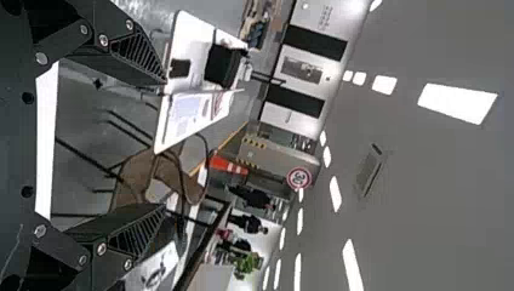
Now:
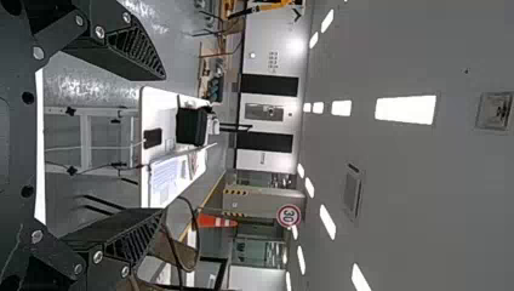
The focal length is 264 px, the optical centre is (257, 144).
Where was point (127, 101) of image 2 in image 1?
[165, 25]
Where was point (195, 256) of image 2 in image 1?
[201, 193]
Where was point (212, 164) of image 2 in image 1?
[237, 110]
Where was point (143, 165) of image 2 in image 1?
[165, 94]
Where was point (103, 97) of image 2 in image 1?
[142, 16]
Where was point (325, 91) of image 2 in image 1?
[370, 62]
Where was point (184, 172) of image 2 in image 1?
[206, 111]
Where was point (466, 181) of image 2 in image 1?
[495, 193]
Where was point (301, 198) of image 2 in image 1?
[315, 165]
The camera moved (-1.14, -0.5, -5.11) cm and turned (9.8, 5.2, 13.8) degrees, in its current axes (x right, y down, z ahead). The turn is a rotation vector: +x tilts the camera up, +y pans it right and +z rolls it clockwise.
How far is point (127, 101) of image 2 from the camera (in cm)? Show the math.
In image 1: (165, 25)
Lens distortion: small
Corrected for the turn = (165, 25) rotated by (-9.8, -5.2, -13.8) degrees = (123, 99)
Shift in x = 123 − 127 = -4 px, too small to triangulate
Estimated depth ≈ 226.9 cm
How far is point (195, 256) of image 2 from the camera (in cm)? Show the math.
In image 1: (201, 193)
Lens distortion: small
Corrected for the turn = (201, 193) rotated by (-9.8, -5.2, -13.8) degrees = (192, 259)
Shift in x = 192 − 195 = -3 px, too small to triangulate
Estimated depth ≈ 213.4 cm
